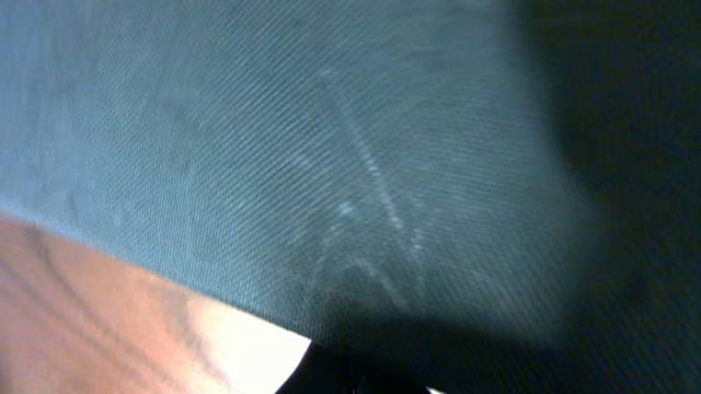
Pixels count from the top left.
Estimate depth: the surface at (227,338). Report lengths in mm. Around 167 mm
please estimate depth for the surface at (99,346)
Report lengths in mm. Around 197 mm
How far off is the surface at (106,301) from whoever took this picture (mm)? Around 193 mm
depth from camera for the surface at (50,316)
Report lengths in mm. Around 209 mm
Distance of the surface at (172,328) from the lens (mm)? Around 178 mm
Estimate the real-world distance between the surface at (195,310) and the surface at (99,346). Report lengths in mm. Around 75 mm
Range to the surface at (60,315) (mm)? Around 206 mm
